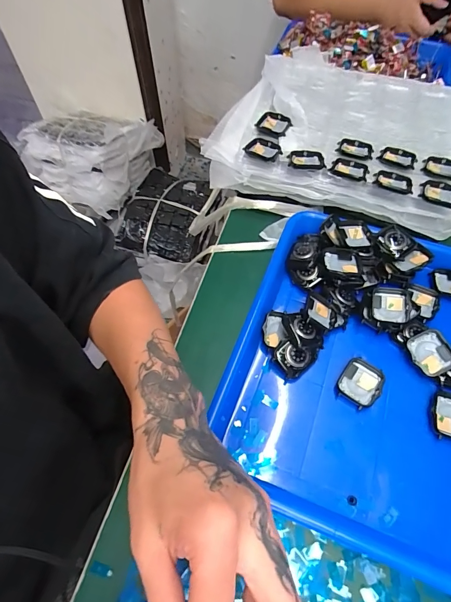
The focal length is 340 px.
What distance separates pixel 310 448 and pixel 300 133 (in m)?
0.40

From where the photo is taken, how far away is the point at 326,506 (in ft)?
0.96

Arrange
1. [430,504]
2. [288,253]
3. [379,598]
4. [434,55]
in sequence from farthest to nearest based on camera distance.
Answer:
[434,55] > [288,253] > [430,504] > [379,598]

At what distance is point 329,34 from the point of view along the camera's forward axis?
2.068 ft

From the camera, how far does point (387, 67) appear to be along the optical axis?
1.844ft

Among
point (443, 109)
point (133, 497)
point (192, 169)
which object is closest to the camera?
point (133, 497)

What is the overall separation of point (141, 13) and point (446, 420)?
1.30 meters

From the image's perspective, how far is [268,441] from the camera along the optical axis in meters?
0.32

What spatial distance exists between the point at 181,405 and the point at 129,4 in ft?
4.11

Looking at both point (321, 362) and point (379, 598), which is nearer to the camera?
point (379, 598)

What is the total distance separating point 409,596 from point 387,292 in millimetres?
263

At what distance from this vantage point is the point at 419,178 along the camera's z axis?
17.11 inches

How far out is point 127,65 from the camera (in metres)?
1.11

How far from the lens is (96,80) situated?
1.17 metres

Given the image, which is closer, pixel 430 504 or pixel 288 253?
pixel 430 504

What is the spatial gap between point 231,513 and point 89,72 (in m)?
1.40

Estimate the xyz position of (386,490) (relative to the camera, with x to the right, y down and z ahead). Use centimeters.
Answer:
(14.0, 16.5, 30.0)

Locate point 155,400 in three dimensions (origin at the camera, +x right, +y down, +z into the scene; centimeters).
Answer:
(-4.7, 6.6, 23.1)

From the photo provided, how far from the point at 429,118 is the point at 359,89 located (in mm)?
114

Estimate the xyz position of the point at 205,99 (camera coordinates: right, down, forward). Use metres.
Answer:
(-0.081, -0.816, 1.393)

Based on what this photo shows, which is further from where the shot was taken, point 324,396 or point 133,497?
point 324,396

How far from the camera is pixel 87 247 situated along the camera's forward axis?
319 millimetres

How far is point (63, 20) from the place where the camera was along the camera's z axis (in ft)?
3.51
